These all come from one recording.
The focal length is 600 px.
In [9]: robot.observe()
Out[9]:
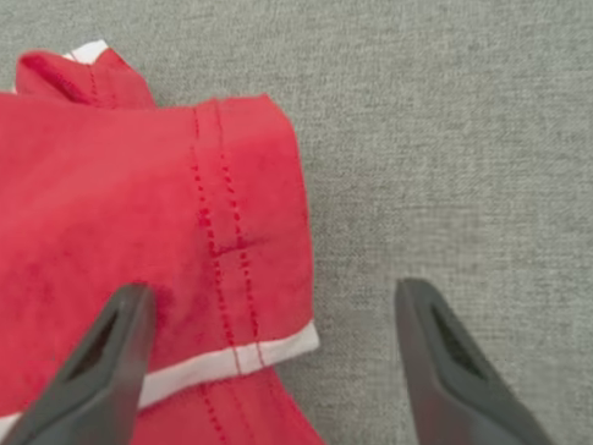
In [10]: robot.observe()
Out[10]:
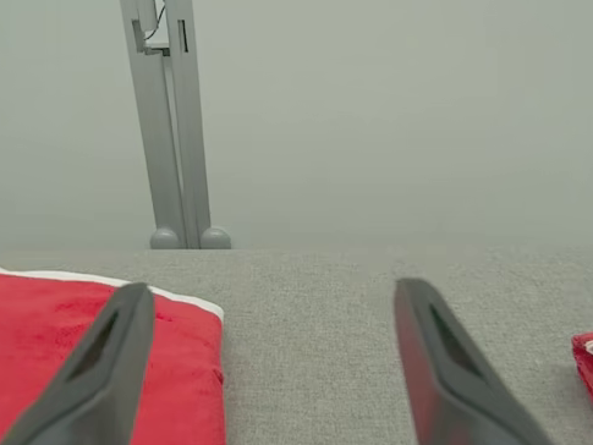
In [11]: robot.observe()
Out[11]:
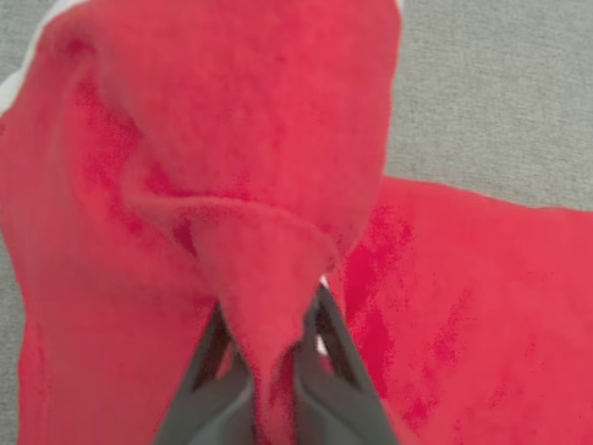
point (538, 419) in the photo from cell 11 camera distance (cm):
24
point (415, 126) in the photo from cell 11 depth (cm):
30
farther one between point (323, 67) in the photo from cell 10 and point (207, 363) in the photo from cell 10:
point (323, 67) in the photo from cell 10
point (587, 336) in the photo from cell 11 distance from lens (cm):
26
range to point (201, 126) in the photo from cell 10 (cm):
74
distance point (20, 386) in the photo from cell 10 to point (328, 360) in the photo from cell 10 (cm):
17
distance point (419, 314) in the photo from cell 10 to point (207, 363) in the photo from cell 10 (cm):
22
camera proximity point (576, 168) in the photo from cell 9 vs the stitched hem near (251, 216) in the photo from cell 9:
stitched hem near (251, 216) in the photo from cell 9
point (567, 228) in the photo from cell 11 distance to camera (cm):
29
